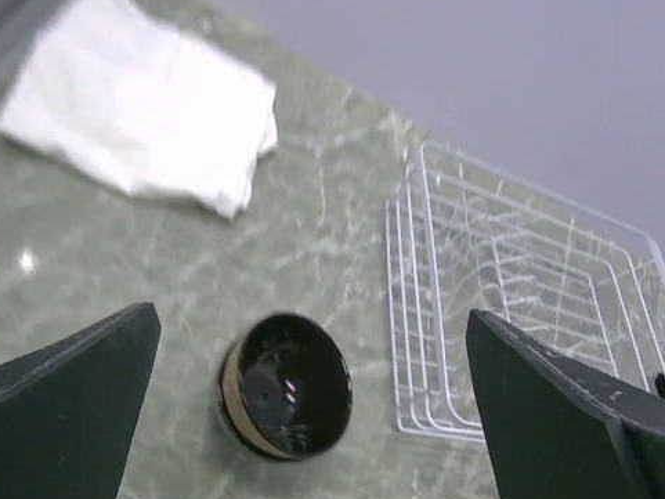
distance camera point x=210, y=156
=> Approximately 54 cm.
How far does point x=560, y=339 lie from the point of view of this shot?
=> Somewhere near 73 cm.
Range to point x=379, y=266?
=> 63 cm from the camera.
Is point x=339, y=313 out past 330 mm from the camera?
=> yes
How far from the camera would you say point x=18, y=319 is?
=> It's about 42 cm away.
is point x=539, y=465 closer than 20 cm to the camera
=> yes
